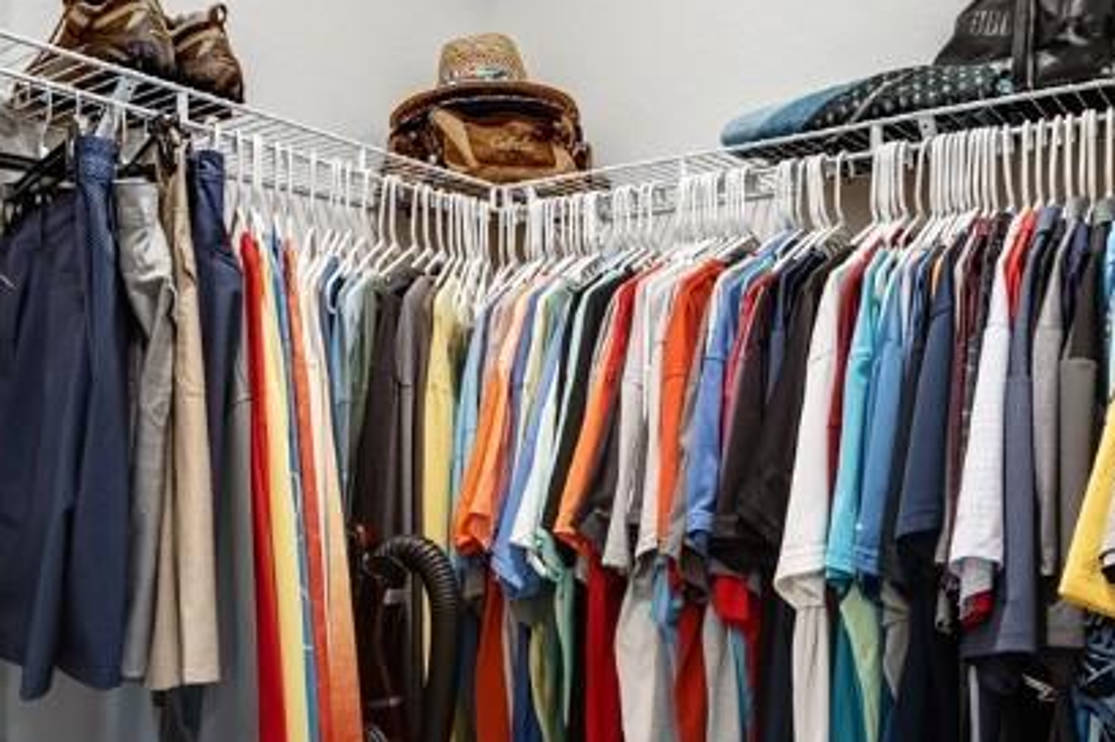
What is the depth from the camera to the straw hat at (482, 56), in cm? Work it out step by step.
Edges: (437, 64), (524, 63)
True span across the view: about 19.0 cm
Apparent span = sqrt((524 - 437)^2 + (64 - 63)^2) = 87 px
Focal length: about 1020 px
Distance = focal length * true span / apparent span = 1020 * 19.0 / 87 = 222.8 cm
